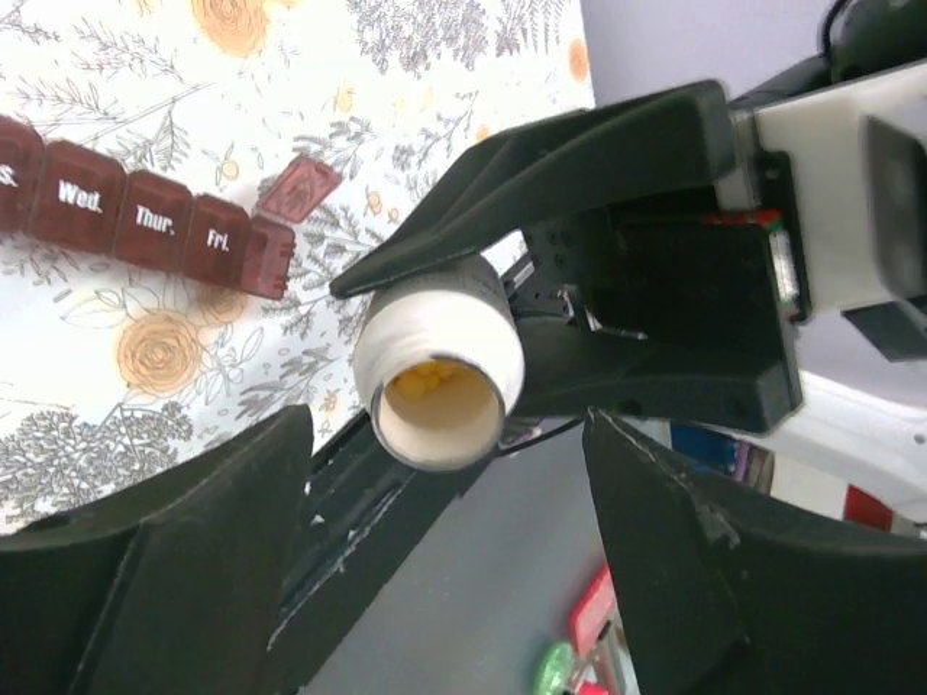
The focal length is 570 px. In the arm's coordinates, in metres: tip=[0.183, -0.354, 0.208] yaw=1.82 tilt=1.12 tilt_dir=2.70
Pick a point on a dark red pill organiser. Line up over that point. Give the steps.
Dark red pill organiser: pixel (68, 196)
Spot straight below the gripper: (406, 414)
Offset right in the picture: about -0.031 m
Offset up in the picture: about 0.070 m
Picture right, in the arm's axes = (cos(yaw), sin(yaw)) = (cos(1.82), sin(1.82)) = (-0.247, 0.969)
Picture up, in the arm's axes = (-sin(yaw), cos(yaw)) = (-0.969, -0.247)
Move = offset right * picture right + offset up * picture up = -0.031 * (-0.247, 0.969) + 0.070 * (-0.969, -0.247) = (-0.060, -0.047) m
New position = tip + move = (0.183, -0.354) + (-0.060, -0.047) = (0.123, -0.401) m
Distance to move = sqrt((-0.060)^2 + (-0.047)^2) = 0.076 m
Already lined up (within 0.02 m)? 0.076 >= 0.02, so no
